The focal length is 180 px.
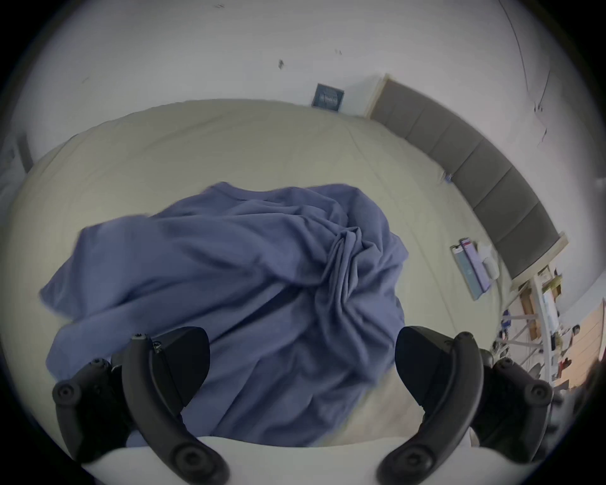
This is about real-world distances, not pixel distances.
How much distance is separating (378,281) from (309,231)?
102 mm

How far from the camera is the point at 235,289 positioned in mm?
169

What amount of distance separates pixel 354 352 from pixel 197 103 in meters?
0.92

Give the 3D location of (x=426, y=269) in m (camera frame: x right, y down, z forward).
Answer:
(0.244, 0.052, 0.299)

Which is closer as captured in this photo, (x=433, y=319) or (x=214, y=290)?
(x=214, y=290)

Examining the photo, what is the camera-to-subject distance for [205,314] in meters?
0.15

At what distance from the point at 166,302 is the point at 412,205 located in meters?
0.55

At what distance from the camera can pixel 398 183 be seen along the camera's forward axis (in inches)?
18.47

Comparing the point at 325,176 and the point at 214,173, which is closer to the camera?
the point at 214,173

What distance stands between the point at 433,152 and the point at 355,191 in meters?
0.69

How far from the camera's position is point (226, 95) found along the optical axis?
61.3 cm

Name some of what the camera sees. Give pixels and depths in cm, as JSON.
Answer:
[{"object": "crumpled blue shirt", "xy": [248, 279], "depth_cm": 17.7}]

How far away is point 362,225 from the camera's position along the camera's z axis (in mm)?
232

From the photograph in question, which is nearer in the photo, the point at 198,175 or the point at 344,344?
the point at 344,344

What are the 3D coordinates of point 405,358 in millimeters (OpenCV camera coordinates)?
(53, 60, 71)

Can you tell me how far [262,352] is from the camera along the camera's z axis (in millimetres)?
143

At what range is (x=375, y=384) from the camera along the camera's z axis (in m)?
0.15

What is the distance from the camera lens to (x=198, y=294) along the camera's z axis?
15.4 cm
